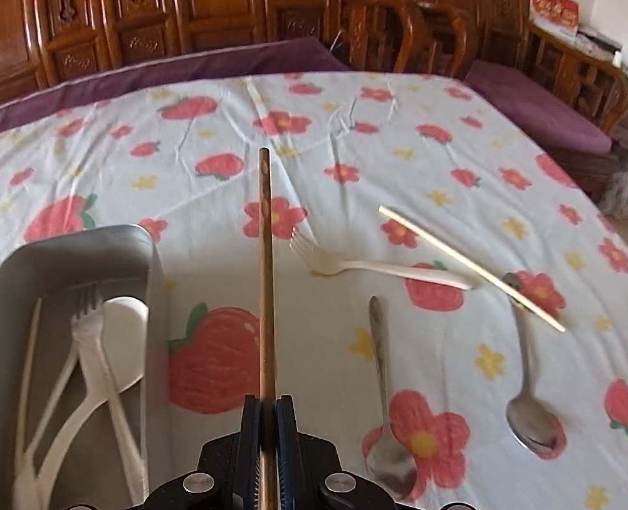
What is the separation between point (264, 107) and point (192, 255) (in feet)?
0.909

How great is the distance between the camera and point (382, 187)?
37.3 centimetres

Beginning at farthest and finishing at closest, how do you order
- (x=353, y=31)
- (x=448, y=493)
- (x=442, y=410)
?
(x=353, y=31) > (x=442, y=410) > (x=448, y=493)

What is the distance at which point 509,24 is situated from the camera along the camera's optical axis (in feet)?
3.817

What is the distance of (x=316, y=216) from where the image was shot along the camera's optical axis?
1.093 ft

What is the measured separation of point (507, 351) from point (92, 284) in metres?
0.317

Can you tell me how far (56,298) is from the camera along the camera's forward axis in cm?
24.9

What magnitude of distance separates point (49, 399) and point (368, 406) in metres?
0.200

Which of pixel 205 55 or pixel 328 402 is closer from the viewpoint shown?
pixel 328 402

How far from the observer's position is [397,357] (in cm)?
24.4

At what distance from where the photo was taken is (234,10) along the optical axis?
0.993 metres

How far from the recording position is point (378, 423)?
0.693 ft

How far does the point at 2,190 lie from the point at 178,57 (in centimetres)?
79.1

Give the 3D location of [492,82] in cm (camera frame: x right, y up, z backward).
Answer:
(53.1, 51.9, -96.8)

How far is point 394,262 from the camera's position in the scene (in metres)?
0.303

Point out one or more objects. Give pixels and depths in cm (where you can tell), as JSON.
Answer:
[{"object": "brown chopstick", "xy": [266, 287]}, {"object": "tablecloth", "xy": [457, 161], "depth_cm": 42.8}, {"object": "metal tray", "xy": [157, 287]}]

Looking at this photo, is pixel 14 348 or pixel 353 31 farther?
pixel 353 31

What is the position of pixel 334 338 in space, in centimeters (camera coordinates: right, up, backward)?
(1.4, -5.5, -25.0)
